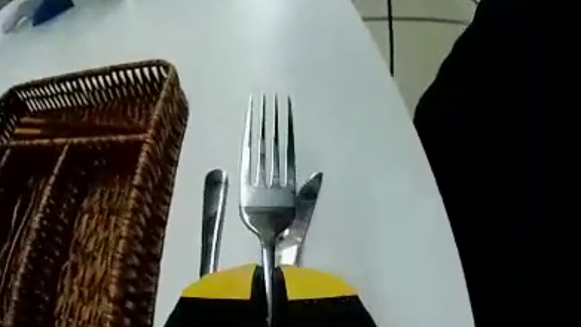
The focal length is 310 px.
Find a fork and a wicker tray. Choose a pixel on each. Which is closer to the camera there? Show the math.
Fork: at (266, 188), depth ≈ 14.0 cm
Wicker tray: at (39, 266), depth ≈ 17.6 cm
Compare the depths: 14.0 < 17.6
Answer: fork
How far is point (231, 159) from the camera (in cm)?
26.6
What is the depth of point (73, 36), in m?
0.50
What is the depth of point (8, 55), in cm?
51.4
